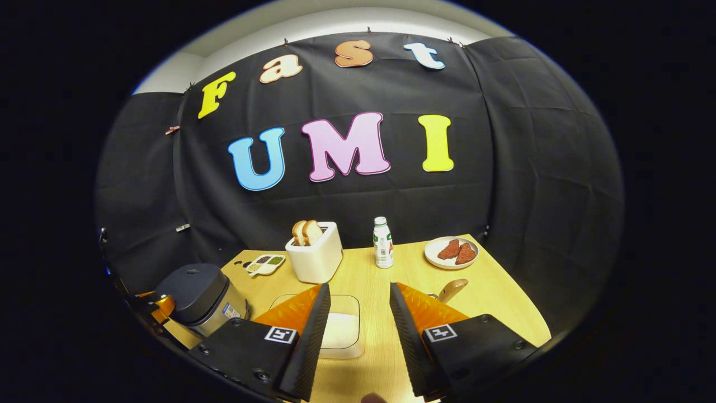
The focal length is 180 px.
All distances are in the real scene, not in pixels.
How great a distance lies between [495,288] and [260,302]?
0.70 meters

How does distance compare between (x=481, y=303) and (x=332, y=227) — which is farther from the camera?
(x=332, y=227)

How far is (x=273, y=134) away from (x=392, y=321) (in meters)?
0.91

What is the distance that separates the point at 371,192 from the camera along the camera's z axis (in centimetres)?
78.9

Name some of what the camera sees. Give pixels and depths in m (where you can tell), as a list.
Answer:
- rice box (342, 330): 0.321 m
- cooker (198, 291)
- wooden table (492, 297): 0.317 m
- small bottle (382, 243): 0.558 m
- small divided dish (265, 264): 0.642 m

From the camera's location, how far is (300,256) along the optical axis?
19.80 inches

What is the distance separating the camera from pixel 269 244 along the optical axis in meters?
0.83

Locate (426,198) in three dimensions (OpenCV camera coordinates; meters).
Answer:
(0.314, -0.035, 0.797)

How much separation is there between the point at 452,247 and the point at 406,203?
31.4 centimetres

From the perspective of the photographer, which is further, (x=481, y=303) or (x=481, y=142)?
(x=481, y=142)

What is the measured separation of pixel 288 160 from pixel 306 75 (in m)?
0.51

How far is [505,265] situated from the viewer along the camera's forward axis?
70.0cm

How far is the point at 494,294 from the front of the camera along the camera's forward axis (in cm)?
32.2

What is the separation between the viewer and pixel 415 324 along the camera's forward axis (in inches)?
3.01

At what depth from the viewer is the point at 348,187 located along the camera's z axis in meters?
0.78

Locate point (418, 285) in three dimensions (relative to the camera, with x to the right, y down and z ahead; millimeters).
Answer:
(174, 266, 462)

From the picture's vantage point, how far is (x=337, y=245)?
65.0cm
